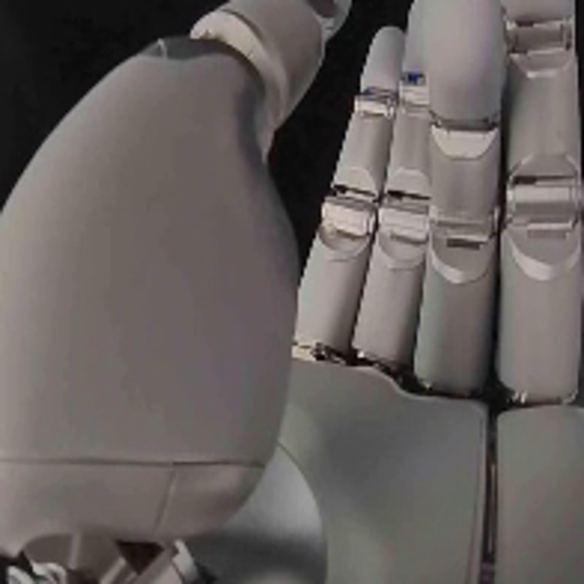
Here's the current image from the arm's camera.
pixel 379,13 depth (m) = 0.495
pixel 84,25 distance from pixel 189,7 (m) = 0.204
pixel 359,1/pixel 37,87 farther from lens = pixel 37,87
